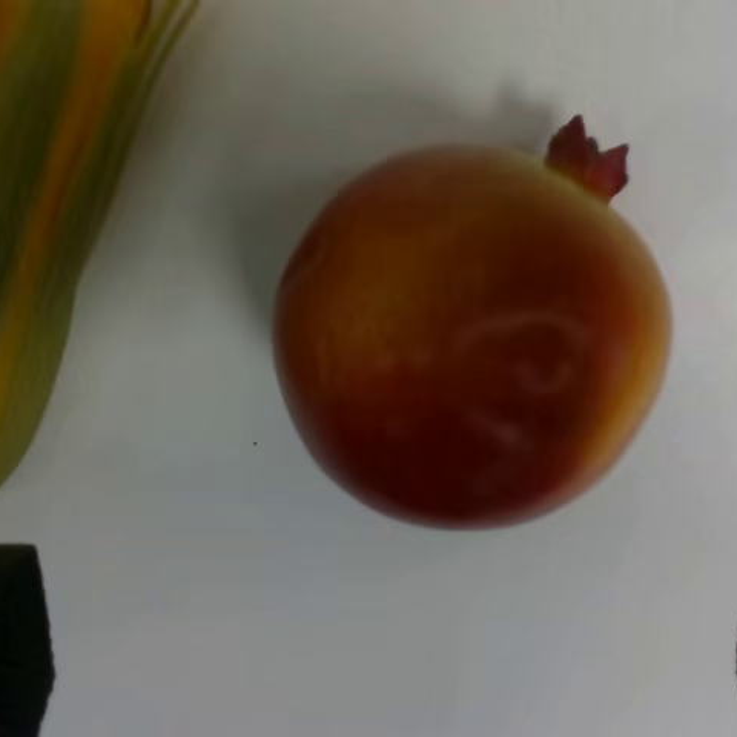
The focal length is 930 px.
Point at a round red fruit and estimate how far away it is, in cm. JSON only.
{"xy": [472, 333], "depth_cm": 15.5}
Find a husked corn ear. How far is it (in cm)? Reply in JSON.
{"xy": [2, 232], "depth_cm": 19.5}
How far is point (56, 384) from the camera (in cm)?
24.0
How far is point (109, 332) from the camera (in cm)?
23.5
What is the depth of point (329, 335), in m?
0.163
